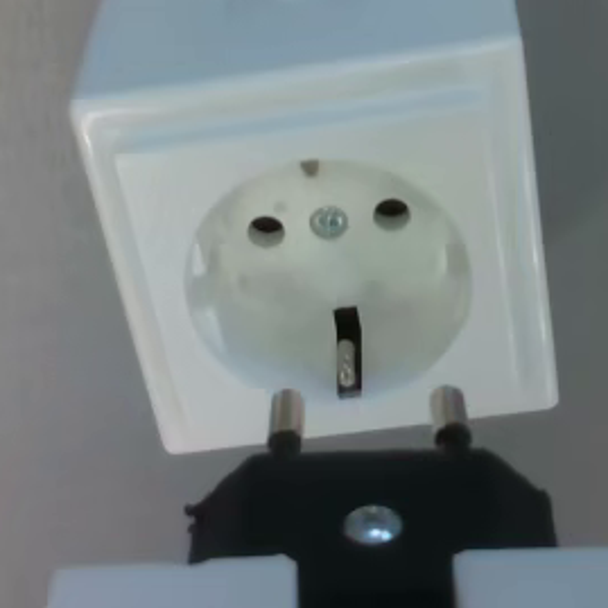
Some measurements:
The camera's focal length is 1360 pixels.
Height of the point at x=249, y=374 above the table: 49 millimeters.
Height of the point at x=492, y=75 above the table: 48 millimeters.
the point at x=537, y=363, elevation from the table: 49 millimeters.
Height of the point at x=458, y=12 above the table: 35 millimeters.
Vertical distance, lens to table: 211 millimeters.
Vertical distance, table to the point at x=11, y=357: 0 millimeters.
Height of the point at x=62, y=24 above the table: 0 millimeters.
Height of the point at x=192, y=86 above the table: 45 millimeters.
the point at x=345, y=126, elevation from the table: 49 millimeters.
